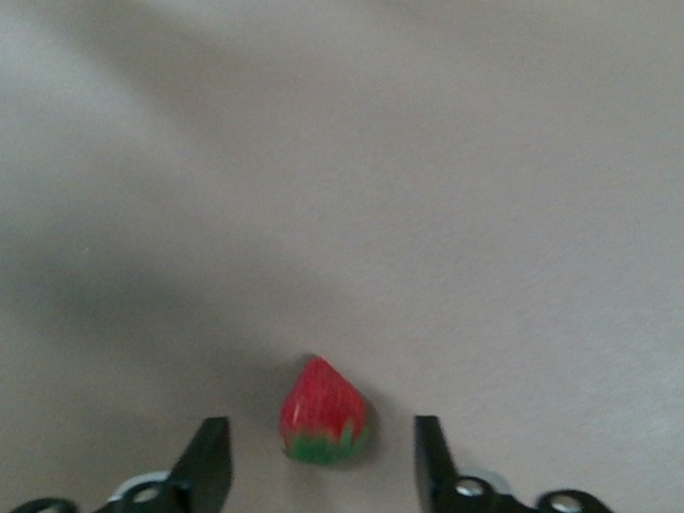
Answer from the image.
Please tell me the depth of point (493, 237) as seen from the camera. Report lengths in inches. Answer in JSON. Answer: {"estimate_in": 8.0}
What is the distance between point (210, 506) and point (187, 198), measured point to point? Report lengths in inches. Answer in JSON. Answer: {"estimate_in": 5.2}
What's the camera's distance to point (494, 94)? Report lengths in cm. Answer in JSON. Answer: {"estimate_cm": 21.4}
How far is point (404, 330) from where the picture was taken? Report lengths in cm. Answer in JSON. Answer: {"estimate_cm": 20.3}
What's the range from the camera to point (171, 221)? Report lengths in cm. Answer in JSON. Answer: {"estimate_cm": 22.6}
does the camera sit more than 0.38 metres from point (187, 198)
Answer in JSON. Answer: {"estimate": false}
